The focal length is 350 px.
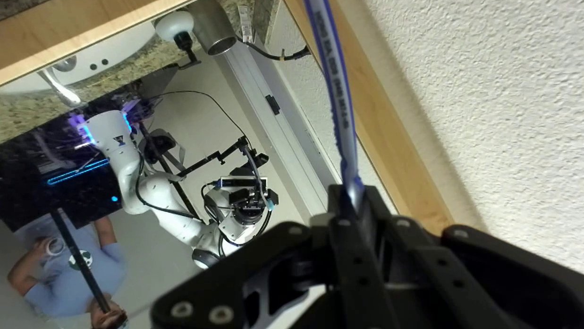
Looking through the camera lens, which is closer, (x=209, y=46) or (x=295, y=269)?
(x=295, y=269)

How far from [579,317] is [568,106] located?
0.301 m

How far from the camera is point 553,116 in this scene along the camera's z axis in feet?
1.073

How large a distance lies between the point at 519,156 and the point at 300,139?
1674mm

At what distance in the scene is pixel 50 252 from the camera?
6.709ft

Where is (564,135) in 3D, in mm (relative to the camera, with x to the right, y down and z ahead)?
(259, -27, 328)

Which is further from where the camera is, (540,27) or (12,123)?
(12,123)

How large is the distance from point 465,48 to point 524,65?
6.9 centimetres

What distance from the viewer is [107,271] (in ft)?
6.997

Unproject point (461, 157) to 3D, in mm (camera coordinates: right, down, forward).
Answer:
(232, -9, 474)

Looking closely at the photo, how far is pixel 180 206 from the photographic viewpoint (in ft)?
4.255

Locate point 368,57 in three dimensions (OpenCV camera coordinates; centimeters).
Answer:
(11.6, -16.0, 52.3)

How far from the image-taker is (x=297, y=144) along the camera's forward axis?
6.830 feet

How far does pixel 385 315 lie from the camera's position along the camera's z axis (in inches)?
2.90

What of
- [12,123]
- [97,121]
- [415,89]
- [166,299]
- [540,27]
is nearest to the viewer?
[166,299]

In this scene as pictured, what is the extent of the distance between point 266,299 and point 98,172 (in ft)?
5.818

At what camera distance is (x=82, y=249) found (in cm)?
209.0

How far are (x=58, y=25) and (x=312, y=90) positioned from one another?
0.592 meters

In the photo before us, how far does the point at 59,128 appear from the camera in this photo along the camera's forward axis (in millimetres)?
1256

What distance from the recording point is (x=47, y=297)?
2072mm

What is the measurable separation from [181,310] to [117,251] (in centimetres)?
247.9

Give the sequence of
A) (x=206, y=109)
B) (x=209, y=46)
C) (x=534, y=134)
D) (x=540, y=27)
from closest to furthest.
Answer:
1. (x=540, y=27)
2. (x=534, y=134)
3. (x=209, y=46)
4. (x=206, y=109)

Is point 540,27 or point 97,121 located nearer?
point 540,27
